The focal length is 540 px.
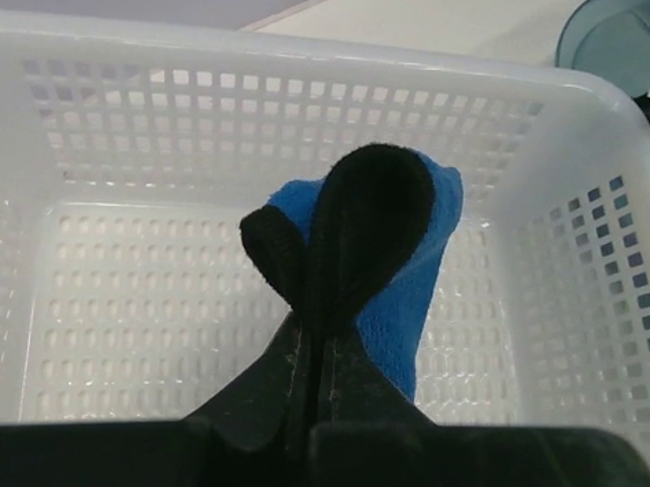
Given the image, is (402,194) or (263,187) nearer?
(402,194)

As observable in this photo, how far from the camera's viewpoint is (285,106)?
26.3 cm

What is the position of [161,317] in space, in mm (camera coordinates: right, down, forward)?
(-87, 39, 286)

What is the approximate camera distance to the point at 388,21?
1.286 feet

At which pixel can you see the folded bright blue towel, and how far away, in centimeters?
(412, 297), 14.6 centimeters

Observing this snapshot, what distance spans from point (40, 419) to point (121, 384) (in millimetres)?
39

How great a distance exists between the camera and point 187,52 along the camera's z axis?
22.8 centimetres

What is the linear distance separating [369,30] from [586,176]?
0.619ft

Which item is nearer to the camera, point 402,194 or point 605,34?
point 402,194

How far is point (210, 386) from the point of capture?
27.8 centimetres

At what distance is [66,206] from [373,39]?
0.760ft

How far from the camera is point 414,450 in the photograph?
3.2 cm

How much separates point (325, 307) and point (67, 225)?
0.744 feet

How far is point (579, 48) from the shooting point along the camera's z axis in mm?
324

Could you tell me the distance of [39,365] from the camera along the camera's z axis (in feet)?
0.876

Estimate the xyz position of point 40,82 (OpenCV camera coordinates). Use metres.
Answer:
(-0.124, -0.070, 0.239)

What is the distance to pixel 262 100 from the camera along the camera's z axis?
0.259 m

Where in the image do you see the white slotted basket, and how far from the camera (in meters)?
(587, 268), 0.278 meters

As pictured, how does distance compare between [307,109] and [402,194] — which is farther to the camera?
[307,109]
